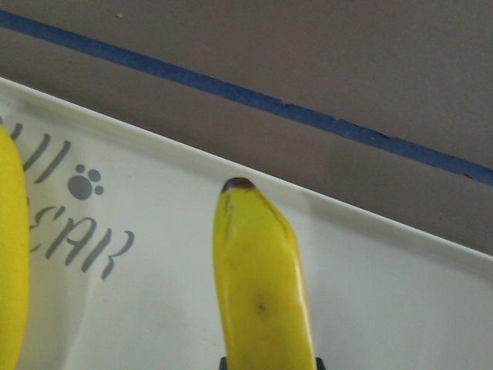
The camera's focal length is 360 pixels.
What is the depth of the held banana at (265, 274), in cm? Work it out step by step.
Physical span ≈ 3.4 cm
Endpoints: (216, 281), (301, 270)
Span in pixels = √((301 − 216)² + (281 − 270)²) = 86 px
Distance from the camera = focal length × physical span / span in pixels = 360 × 3.4 / 86 = 14.2 cm
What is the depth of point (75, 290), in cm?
19.5
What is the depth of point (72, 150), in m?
0.20
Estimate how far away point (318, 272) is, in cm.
20.5
